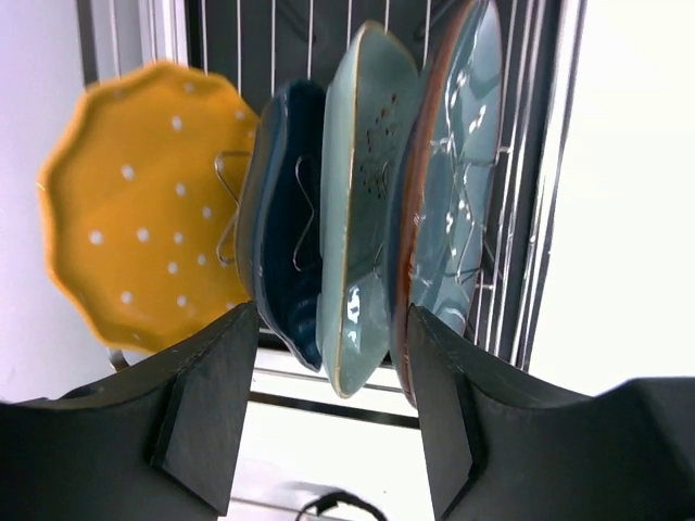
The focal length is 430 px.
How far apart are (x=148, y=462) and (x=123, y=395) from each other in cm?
1.2

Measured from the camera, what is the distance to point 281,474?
0.490 m

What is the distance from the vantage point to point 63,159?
0.711 ft

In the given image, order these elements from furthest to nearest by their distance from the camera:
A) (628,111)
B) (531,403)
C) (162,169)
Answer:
1. (628,111)
2. (162,169)
3. (531,403)

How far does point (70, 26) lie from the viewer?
0.429 m

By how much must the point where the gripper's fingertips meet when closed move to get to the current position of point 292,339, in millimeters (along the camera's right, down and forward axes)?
(-32, 33, 134)

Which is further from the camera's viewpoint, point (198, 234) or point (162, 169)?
point (198, 234)

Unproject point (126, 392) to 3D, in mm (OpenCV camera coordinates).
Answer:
(-39, 23, 74)

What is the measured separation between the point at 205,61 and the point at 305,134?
6.82 inches

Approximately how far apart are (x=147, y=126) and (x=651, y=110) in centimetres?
37.8

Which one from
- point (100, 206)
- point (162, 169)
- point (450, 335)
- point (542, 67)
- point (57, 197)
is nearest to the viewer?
point (450, 335)

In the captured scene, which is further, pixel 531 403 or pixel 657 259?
pixel 657 259

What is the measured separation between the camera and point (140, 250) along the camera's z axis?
0.897ft

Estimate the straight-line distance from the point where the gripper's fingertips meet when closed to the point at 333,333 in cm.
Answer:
9.6

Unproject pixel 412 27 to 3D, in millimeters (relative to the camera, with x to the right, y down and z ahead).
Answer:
(48, -186, 337)

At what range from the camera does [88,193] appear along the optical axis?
236 mm

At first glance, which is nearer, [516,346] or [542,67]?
[542,67]

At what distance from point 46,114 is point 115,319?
288 mm

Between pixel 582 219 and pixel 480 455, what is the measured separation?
1.168 ft

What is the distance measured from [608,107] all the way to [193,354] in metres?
0.379

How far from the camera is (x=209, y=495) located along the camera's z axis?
0.097 m

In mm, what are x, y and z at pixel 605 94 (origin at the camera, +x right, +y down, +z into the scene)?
(207, -135, 343)

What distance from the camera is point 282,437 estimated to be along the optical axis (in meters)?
0.479

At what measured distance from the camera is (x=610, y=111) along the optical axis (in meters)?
0.345

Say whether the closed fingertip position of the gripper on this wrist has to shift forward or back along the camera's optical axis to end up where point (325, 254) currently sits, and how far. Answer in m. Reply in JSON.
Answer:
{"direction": "forward", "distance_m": 0.089}

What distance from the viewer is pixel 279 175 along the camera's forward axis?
0.788ft

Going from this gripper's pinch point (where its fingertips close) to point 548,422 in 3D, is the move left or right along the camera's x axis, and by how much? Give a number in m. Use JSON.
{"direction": "right", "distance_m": 0.028}
